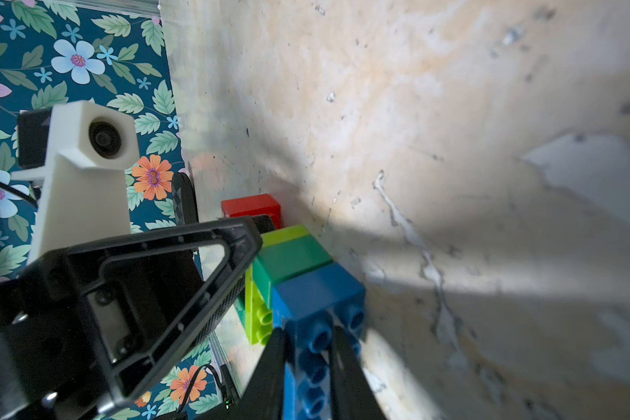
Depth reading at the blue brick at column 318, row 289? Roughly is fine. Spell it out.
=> Ten centimetres
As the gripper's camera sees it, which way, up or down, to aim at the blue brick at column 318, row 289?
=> Up
